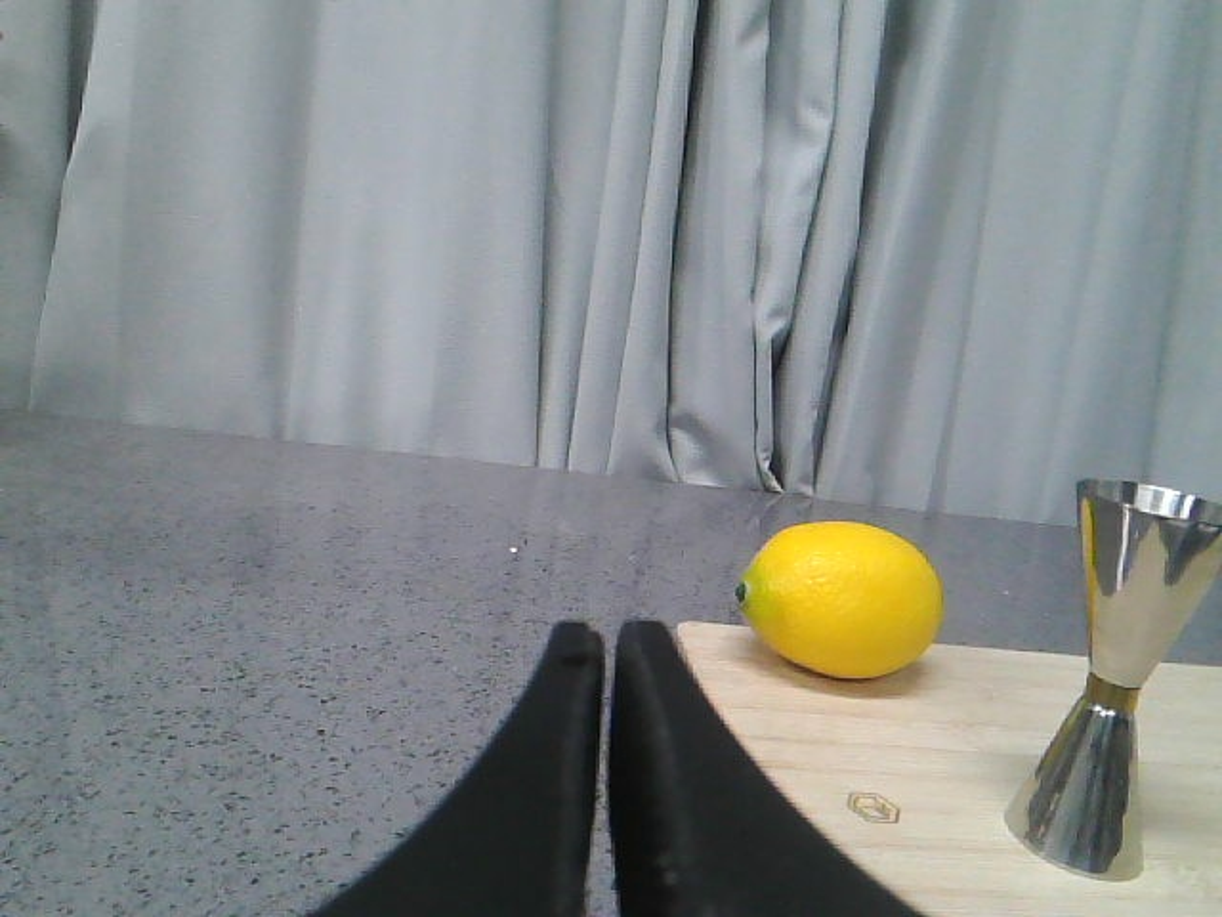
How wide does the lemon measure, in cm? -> 8.6 cm.
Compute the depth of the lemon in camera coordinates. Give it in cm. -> 37.4 cm.
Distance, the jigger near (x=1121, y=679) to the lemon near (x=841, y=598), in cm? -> 10.5 cm.
